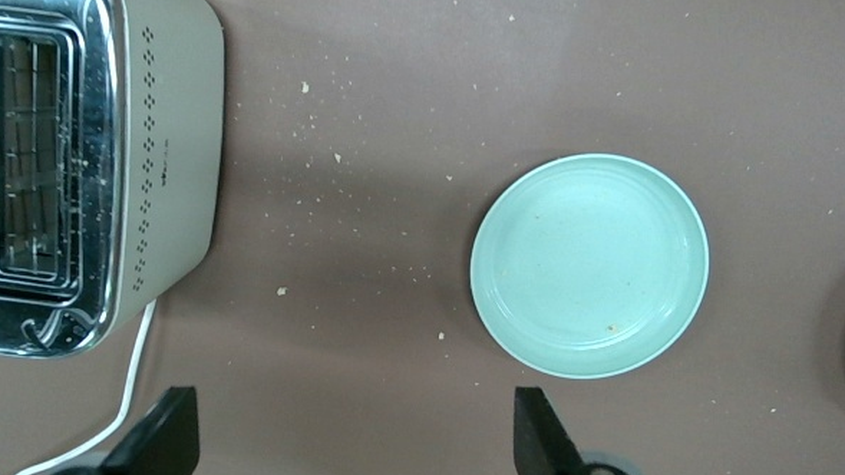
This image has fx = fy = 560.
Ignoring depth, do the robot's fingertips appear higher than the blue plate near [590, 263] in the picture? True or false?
False.
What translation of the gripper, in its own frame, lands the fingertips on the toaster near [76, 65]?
Left: 16.0 cm, up: 11.7 cm and forward: 14.3 cm.
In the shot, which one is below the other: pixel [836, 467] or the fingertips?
Pixel [836, 467].
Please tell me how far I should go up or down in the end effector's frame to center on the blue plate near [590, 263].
Down: 3.0 cm.
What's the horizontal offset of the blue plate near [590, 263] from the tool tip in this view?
Right: 18.3 cm.
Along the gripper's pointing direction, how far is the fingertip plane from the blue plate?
~31.9 cm.
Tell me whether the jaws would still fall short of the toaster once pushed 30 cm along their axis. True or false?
False.
